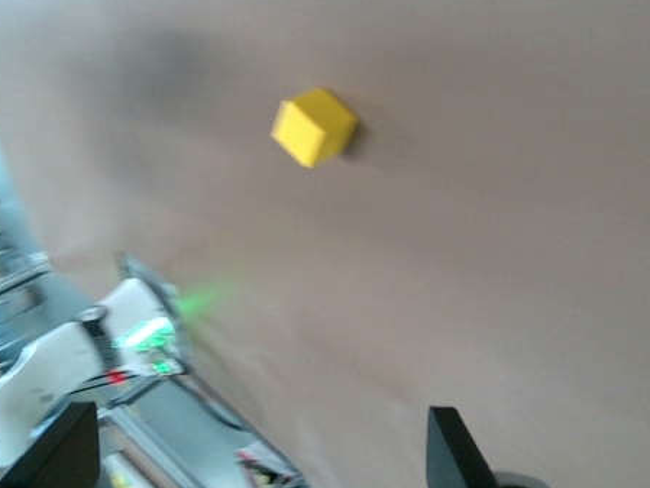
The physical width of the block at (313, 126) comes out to 6.9 centimetres.
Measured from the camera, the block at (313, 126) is 51.3 centimetres away.
